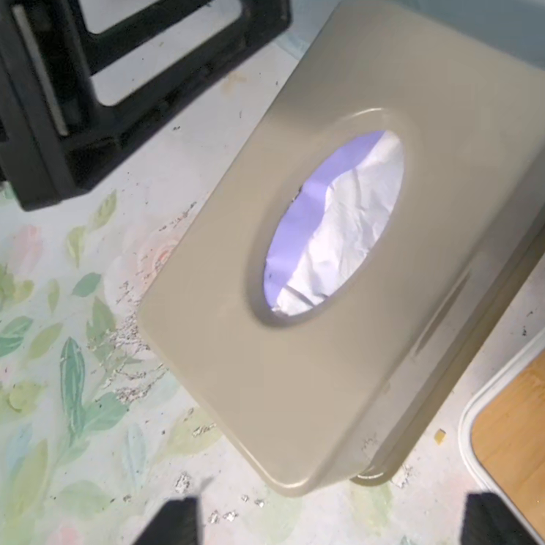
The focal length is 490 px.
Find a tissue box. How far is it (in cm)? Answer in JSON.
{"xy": [313, 387], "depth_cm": 18.8}
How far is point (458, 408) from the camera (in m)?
0.253
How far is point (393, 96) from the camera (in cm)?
20.2
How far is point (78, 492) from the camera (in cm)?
32.6
